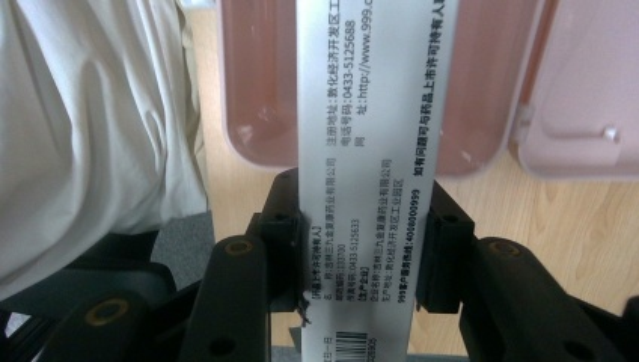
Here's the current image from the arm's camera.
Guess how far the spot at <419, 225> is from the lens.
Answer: 79 millimeters.
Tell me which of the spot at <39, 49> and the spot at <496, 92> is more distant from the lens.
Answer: The spot at <496, 92>.
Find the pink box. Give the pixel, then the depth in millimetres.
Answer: <264, 83>, 287 millimeters
